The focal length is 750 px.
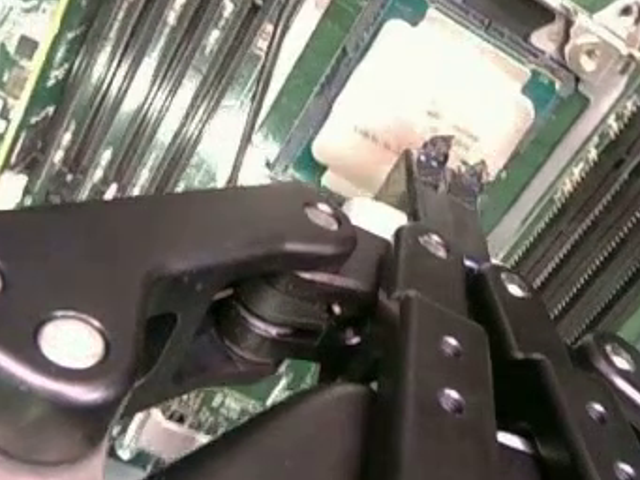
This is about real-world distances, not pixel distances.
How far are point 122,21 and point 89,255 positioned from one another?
9.9 centimetres

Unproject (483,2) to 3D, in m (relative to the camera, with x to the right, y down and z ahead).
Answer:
(0.037, -0.053, 0.164)

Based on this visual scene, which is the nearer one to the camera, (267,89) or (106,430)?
(106,430)

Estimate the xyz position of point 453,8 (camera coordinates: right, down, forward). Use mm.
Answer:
(30, -51, 162)

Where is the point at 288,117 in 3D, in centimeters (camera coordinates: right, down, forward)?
(-0.7, -2.9, 17.8)

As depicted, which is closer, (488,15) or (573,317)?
(488,15)

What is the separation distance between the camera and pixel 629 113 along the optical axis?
7.00 inches

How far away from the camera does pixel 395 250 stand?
0.394ft

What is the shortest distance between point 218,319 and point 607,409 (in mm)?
57

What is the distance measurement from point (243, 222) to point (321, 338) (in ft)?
0.08

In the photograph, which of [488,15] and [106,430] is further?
[488,15]

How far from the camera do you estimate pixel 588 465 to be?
8.3 cm

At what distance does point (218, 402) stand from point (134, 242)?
0.470ft

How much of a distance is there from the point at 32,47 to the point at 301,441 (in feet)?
0.44

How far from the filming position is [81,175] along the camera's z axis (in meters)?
0.18

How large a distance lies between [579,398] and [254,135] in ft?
0.36

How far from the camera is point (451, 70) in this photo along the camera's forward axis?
0.545 ft

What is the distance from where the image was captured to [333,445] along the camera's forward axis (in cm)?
8.0

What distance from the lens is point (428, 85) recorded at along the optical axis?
168 mm

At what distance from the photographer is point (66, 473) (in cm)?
7.2

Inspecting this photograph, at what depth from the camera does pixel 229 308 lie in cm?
11.3

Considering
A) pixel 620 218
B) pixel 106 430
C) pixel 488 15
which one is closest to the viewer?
pixel 106 430

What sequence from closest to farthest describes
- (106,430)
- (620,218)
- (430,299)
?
1. (106,430)
2. (430,299)
3. (620,218)
